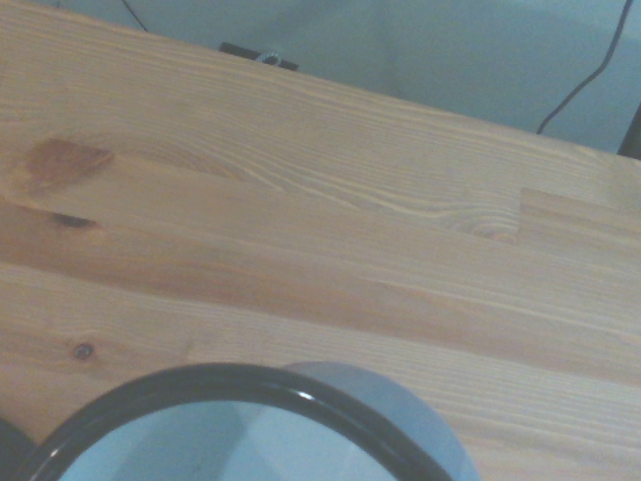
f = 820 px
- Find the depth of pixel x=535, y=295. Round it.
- It's roughly 0.58 metres from the lens.
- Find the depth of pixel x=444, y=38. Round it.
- It's roughly 1.05 metres from the lens.
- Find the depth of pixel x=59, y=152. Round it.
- It's roughly 0.51 metres from the lens.
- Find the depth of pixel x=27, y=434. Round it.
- It's roughly 0.47 metres from the lens.
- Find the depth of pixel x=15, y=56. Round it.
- It's roughly 0.51 metres from the lens.
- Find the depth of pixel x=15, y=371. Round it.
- It's roughly 0.47 metres from the lens.
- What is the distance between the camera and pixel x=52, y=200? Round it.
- Estimated at 0.50 metres.
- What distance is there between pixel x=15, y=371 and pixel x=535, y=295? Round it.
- approx 0.34 metres
